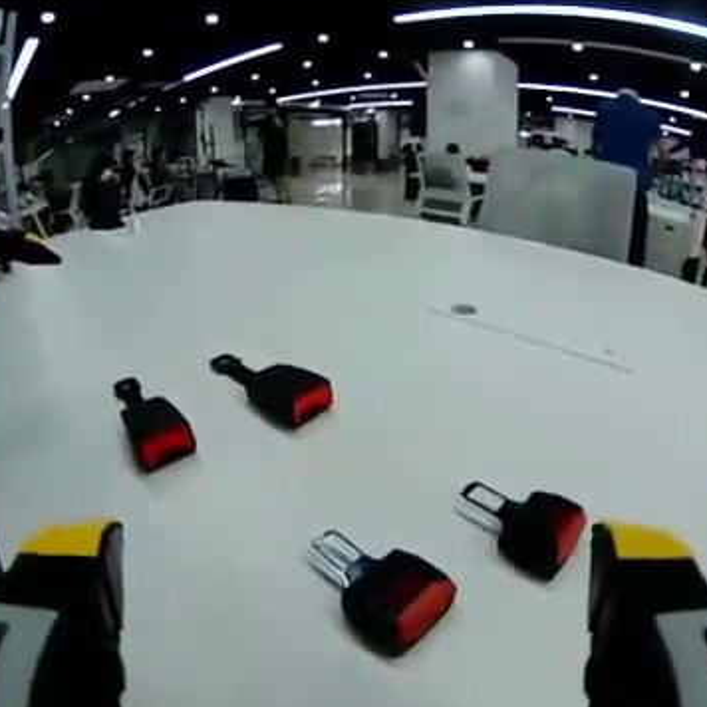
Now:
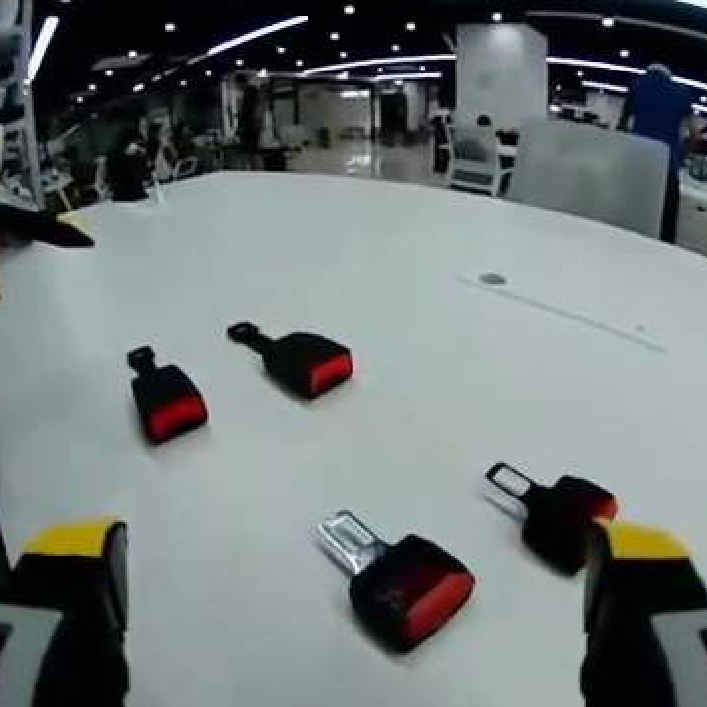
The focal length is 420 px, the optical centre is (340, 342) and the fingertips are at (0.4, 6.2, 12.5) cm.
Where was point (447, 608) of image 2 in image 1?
[433, 615]
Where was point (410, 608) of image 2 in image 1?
[399, 615]
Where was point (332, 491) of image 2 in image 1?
[319, 512]
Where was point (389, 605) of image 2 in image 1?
[380, 613]
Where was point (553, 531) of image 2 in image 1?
[526, 542]
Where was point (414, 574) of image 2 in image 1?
[400, 585]
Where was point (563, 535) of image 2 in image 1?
[537, 546]
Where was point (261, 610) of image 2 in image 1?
[257, 624]
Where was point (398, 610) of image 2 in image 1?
[388, 617]
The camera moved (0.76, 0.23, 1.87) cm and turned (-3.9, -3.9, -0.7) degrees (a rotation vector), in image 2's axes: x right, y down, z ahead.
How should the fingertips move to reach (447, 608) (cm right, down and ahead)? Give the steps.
Match in image 1: (433, 615)
Lens distortion: too large to triangulate
Estimated depth ≈ 16.2 cm
Right of the camera ≈ 5.0 cm
Down from the camera ≈ 12.4 cm
Offset = (right, down, depth) − fingertips = (5.0, 12.4, 16.2) − (0.4, 6.2, 12.5) = (4.6, 6.2, 3.7) cm
Would the fingertips close on that exact spot? no
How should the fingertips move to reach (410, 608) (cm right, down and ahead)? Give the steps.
Match in image 1: (399, 615)
Lens distortion: too large to triangulate
Estimated depth ≈ 15.6 cm
Right of the camera ≈ 3.1 cm
Down from the camera ≈ 11.7 cm
Offset = (right, down, depth) − fingertips = (3.1, 11.7, 15.6) − (0.4, 6.2, 12.5) = (2.7, 5.5, 3.1) cm
Would the fingertips close on that exact spot? no
